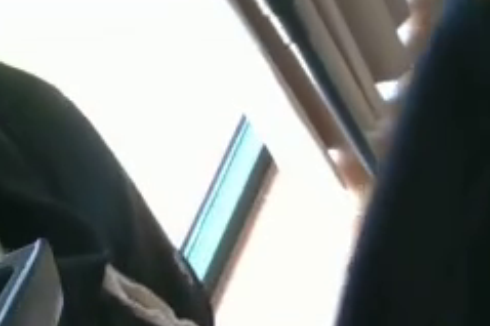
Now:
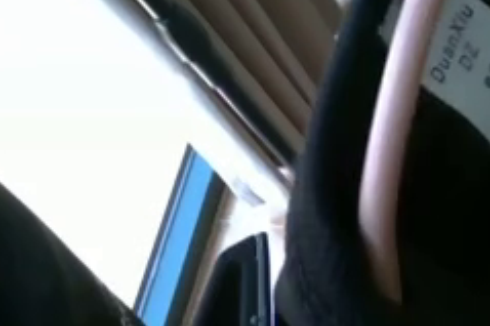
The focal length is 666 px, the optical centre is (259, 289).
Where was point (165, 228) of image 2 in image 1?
[209, 195]
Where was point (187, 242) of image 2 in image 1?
[229, 211]
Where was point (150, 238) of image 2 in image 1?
[194, 203]
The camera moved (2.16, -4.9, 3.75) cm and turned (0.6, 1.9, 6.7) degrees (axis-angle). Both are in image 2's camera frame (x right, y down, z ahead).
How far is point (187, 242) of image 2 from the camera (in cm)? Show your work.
Same point in image 1: (229, 211)
Lens distortion: small
Corrected for the turn = (229, 211) rotated by (-0.6, -1.9, -6.7) degrees = (198, 223)
Disparity in y = 223 − 242 = -19 px
Pixels from centre = 223 − 289 = -66 px
Depth = (focal length × move down − pixels from centre × move ahead) / disparity = (666 × (-4.9) − (-66) × 3.75) / (-19) = (-3263.4 − (-247.5)) / (-19) = -3015.9 / (-19) = 158.7 cm
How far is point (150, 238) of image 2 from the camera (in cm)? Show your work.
Same point in image 1: (194, 203)
Lens distortion: small
Corrected for the turn = (194, 203) rotated by (-0.6, -1.9, -6.7) degrees = (163, 219)
Disparity in y = 219 − 238 = -19 px
Pixels from centre = 219 − 289 = -70 px
Depth = (focal length × move down − pixels from centre × move ahead) / disparity = (666 × (-4.9) − (-70) × 3.75) / (-19) = (-3263.4 − (-262.5)) / (-19) = -3000.9 / (-19) = 157.9 cm
